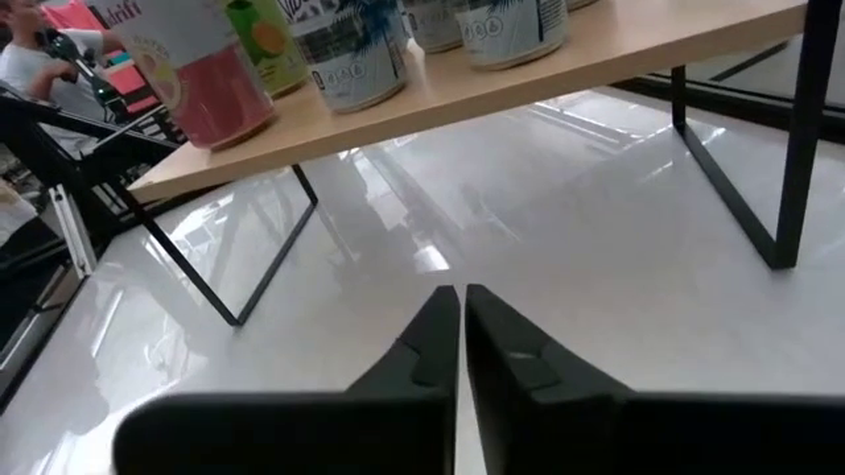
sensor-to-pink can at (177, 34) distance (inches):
10
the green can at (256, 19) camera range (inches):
13
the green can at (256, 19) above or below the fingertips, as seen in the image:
above
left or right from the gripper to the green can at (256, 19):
left
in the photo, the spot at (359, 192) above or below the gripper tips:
above
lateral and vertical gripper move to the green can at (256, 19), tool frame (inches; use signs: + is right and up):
(-6, 4)
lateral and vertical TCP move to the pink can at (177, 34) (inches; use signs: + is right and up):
(-6, 3)
